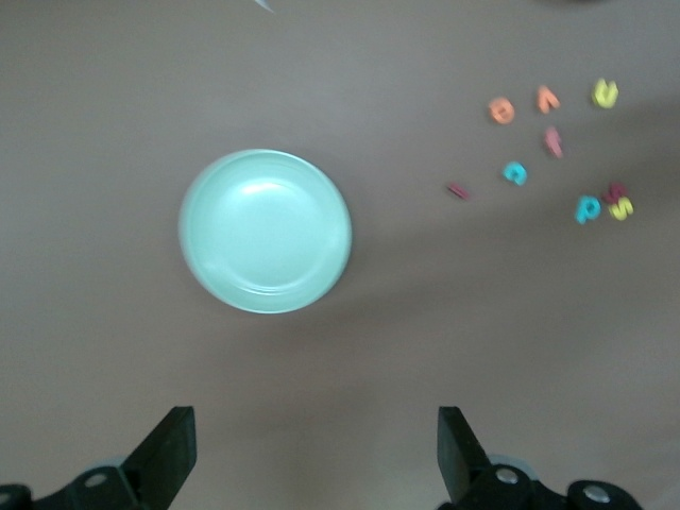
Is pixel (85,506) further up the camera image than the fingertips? no
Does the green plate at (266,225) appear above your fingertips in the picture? yes
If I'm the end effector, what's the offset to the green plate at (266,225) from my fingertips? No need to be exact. 9 cm to the left, then 7 cm up, then 35 cm forward
